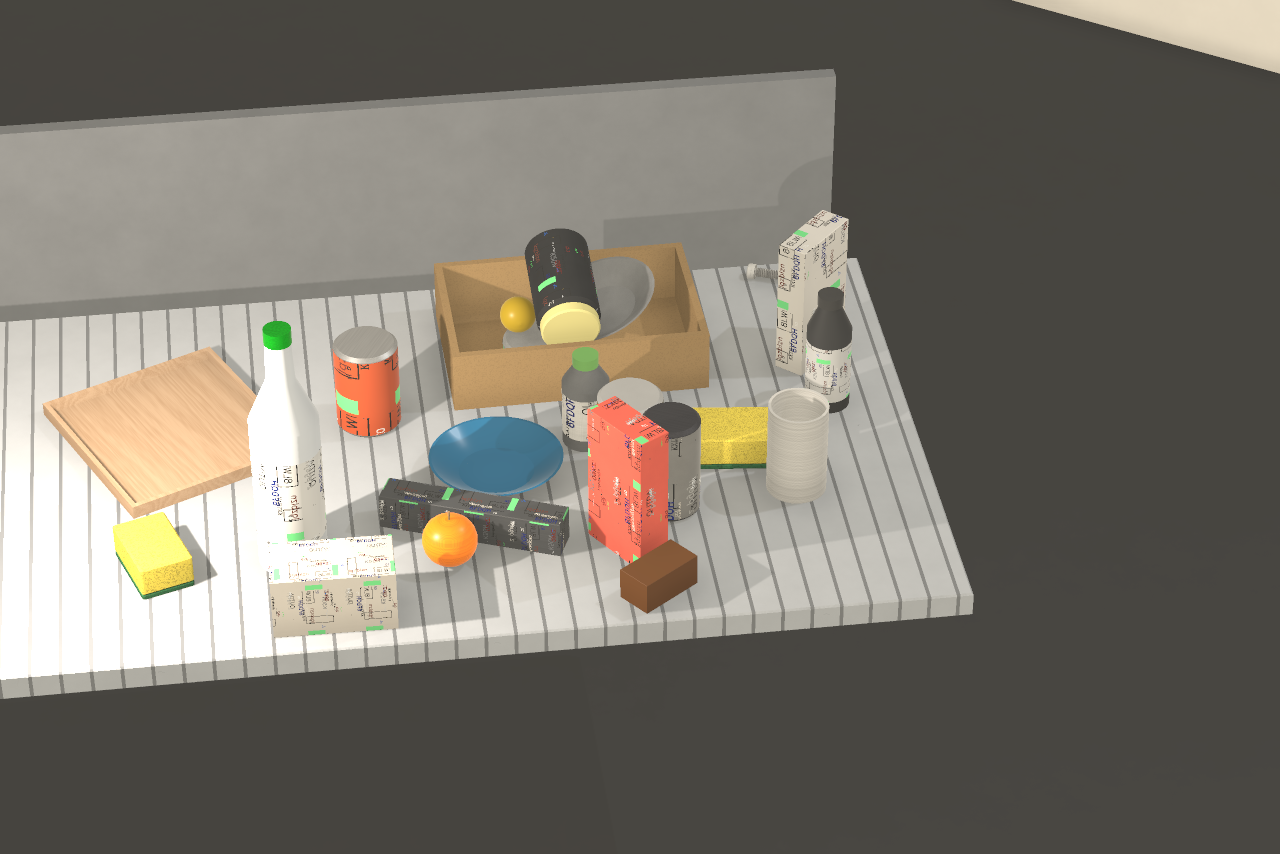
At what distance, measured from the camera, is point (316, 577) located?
11.755 feet

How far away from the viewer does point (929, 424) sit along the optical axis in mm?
5174

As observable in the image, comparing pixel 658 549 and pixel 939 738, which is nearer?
pixel 658 549

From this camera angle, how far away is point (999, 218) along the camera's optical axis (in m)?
5.65

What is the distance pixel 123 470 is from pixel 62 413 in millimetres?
139

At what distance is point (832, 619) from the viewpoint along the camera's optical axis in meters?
3.67

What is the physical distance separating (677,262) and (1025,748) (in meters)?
0.92

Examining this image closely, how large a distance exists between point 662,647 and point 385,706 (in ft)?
1.31

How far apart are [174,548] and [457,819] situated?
0.91 meters

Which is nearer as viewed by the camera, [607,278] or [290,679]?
[607,278]

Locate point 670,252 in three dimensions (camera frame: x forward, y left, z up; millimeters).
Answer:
(4106, -37, 210)

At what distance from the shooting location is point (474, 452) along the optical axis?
3.88m

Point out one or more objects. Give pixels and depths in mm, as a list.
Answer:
- sponge (153, 555): 3669 mm

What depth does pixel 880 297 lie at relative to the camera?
5.46 meters

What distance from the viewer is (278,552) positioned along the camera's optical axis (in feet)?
11.87

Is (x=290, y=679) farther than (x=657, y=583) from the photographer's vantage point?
Yes

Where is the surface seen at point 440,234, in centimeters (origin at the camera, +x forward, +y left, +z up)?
(438.0, 25.7, 24.8)

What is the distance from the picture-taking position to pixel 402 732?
4.60m
